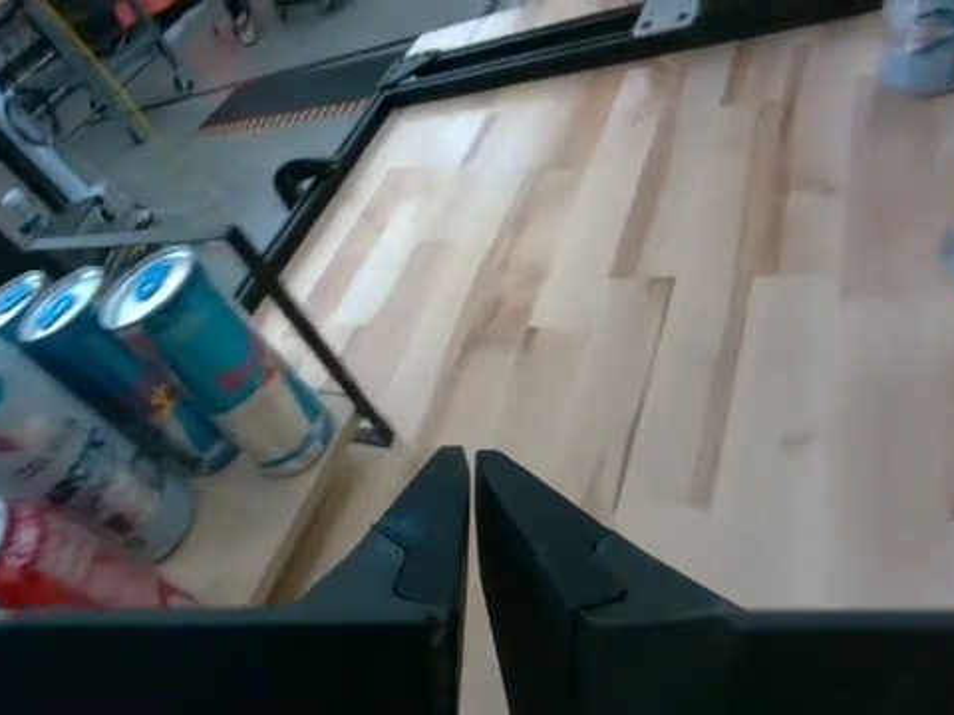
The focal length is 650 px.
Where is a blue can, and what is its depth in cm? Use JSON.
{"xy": [72, 346], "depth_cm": 32.3}
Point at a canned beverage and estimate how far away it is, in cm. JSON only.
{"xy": [0, 559], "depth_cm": 24.0}
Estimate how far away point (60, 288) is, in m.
0.349
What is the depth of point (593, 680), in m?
0.055
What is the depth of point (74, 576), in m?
0.261
